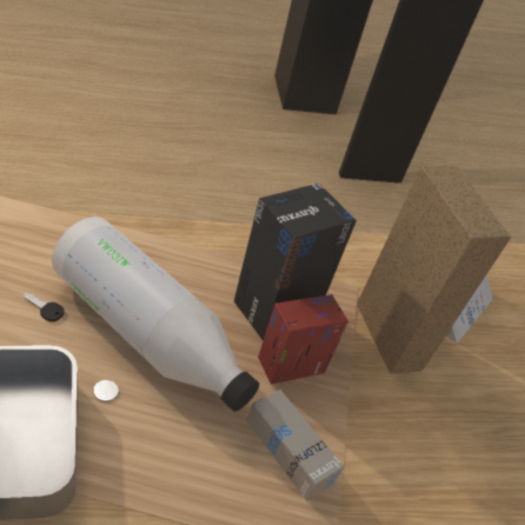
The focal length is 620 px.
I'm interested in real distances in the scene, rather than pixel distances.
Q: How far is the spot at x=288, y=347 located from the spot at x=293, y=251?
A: 8 cm
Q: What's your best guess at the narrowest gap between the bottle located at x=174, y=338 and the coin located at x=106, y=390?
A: 3 cm
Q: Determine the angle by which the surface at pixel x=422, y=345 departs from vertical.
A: 0°
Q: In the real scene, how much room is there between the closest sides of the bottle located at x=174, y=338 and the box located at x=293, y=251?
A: 5 cm
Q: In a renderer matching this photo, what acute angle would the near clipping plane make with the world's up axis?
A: 42°
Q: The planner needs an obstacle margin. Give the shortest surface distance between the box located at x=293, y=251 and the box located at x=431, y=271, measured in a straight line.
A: 5 cm
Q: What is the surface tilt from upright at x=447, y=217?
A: 1°
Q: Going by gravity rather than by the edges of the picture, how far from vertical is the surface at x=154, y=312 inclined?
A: 59°
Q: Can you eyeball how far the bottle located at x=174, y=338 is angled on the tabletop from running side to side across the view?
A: 42°
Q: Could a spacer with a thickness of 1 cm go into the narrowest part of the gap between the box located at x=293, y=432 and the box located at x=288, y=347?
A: Yes
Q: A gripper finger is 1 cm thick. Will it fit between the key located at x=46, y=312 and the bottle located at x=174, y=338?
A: Yes
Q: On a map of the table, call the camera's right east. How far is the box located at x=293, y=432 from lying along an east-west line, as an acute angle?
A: 53°
